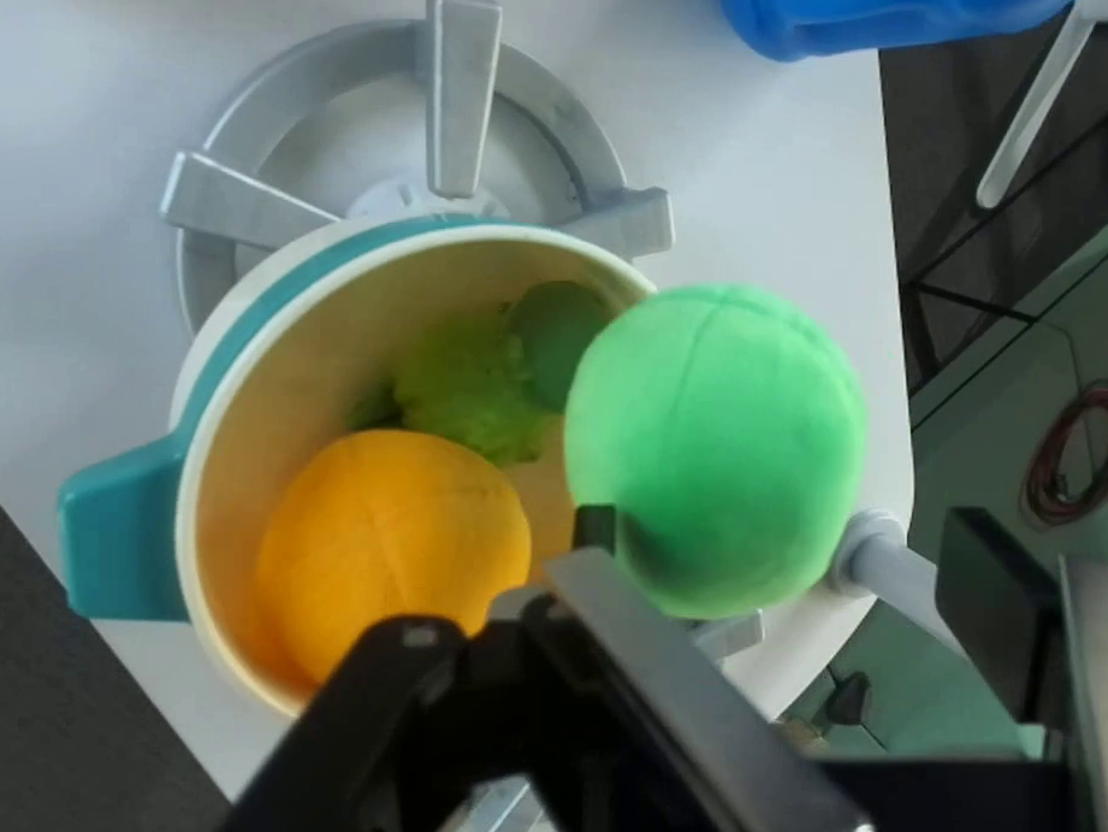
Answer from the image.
| the green plush toy at 717,405 grip opening (inches) | 2.2 |
| lens-to-green plush toy at 717,405 distance (inches) | 6.1 |
| the blue bottle depth value (inches) | 9.2 |
